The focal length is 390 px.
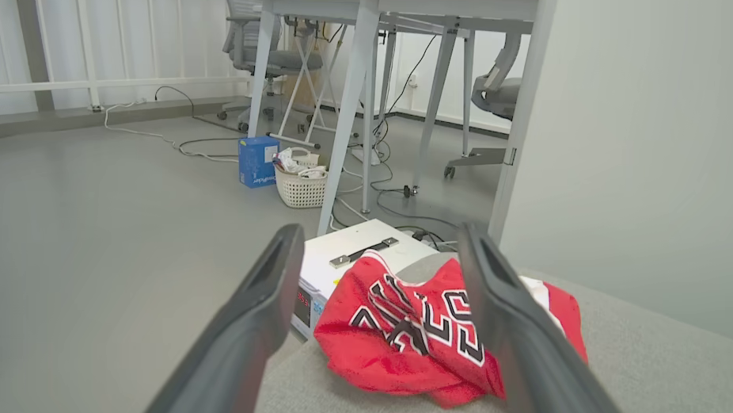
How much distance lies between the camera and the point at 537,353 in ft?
0.22

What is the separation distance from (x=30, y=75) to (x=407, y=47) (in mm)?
2313

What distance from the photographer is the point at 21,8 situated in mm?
1846

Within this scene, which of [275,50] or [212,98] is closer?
[275,50]

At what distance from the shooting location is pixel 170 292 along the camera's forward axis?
0.97 m

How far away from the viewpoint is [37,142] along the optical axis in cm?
206.6

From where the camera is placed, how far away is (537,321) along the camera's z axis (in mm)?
71

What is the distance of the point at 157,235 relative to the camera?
1.23 metres

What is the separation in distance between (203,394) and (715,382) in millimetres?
448

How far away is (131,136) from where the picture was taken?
228.4cm

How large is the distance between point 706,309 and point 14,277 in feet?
4.97

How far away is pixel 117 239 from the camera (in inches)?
46.78

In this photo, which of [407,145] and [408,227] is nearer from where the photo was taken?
[408,227]

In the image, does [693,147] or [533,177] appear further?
[533,177]

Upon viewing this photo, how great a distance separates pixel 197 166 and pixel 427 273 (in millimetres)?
1640

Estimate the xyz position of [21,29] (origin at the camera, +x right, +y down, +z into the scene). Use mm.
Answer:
(-1771, -910, 1897)

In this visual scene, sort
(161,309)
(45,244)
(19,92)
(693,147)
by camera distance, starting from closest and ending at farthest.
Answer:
(693,147) → (161,309) → (45,244) → (19,92)

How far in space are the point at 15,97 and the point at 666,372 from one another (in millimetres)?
2860

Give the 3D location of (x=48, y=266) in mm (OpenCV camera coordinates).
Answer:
(-878, 166, 1033)

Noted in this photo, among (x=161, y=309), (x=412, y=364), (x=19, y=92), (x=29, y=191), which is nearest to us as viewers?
(x=412, y=364)

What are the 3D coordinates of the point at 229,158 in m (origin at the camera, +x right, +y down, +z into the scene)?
(-0.709, -0.252, 2.000)

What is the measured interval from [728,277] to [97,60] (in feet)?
9.42

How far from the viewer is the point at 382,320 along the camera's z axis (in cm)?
34.3
